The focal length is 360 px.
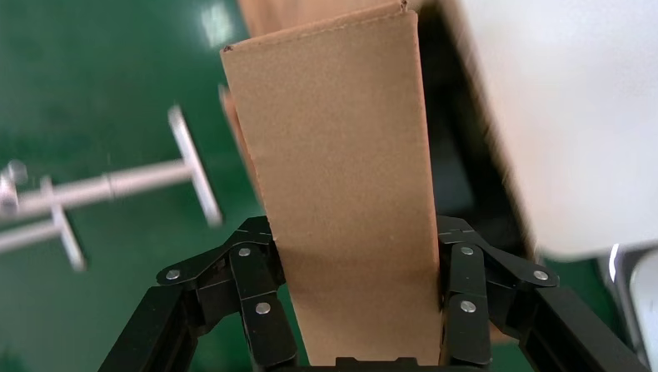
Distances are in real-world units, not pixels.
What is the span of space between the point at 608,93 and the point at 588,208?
0.166m

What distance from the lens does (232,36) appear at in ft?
2.117

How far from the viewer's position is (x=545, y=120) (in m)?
0.523

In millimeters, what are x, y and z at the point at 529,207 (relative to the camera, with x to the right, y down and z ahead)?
(311, 34, 561)

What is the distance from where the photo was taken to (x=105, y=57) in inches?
29.18

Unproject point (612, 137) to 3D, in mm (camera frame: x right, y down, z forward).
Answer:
(396, -67, 505)

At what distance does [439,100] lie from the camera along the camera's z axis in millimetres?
577

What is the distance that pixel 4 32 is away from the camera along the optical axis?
80.9 cm

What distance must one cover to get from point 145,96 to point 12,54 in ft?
1.224

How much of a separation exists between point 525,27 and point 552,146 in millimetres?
174

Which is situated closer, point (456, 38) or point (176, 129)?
point (456, 38)

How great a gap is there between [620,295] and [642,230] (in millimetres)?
116

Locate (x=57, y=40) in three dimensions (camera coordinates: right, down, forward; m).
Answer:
(-0.576, -0.310, 0.769)

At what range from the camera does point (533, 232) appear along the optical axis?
22.39 inches

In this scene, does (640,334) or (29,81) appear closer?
(640,334)

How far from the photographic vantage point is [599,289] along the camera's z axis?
1.877 feet

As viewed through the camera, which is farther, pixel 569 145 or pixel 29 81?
pixel 29 81

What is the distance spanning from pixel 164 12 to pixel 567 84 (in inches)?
26.81

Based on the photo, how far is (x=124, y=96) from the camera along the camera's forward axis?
753 mm

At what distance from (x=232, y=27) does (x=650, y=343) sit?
2.840 feet

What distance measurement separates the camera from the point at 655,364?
0.577 metres
